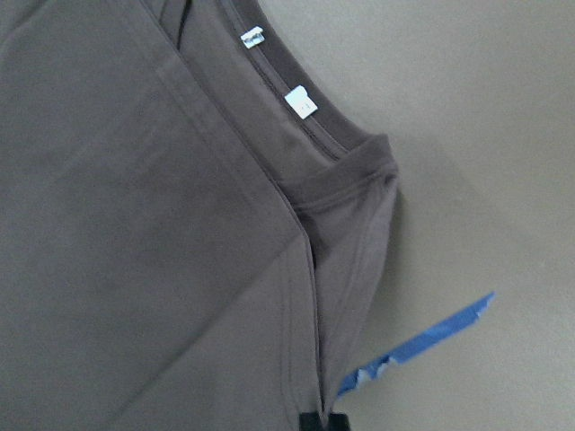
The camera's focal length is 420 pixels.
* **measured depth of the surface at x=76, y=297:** 0.301 metres
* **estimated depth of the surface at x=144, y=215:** 0.291 metres
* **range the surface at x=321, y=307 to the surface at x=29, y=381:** 0.237 metres
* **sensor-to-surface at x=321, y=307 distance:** 0.225 metres
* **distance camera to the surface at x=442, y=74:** 0.248 metres
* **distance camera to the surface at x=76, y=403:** 0.298 metres
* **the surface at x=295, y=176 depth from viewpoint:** 0.260 metres
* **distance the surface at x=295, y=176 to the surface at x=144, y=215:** 0.112 metres
